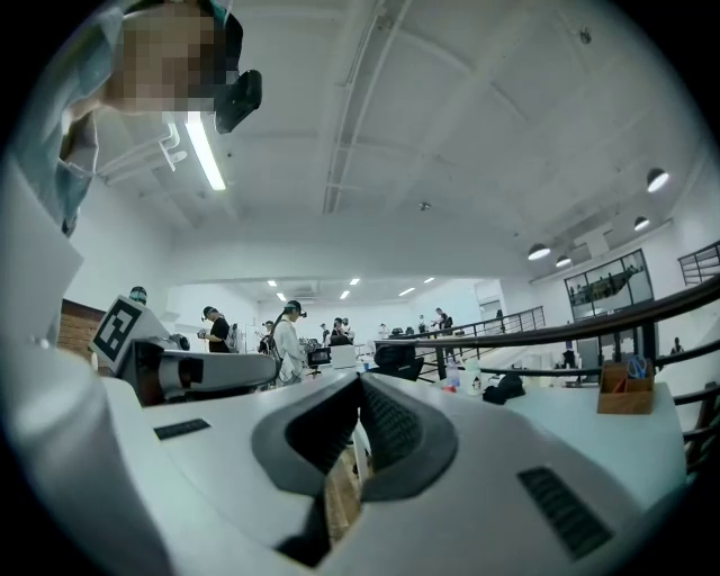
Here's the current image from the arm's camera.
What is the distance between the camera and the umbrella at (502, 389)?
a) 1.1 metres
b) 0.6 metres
b
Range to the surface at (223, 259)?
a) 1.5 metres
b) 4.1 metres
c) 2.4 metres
c
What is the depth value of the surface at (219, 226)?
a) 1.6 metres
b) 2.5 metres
b
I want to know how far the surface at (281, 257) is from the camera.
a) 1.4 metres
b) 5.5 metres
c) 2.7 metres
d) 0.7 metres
c
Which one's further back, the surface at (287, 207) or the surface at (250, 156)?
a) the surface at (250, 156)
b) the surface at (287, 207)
b
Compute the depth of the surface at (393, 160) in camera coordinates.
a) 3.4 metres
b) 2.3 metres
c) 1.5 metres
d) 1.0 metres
b
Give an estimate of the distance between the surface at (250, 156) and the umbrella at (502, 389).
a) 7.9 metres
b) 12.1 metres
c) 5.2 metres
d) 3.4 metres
d
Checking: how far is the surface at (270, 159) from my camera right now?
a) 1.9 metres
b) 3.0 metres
a
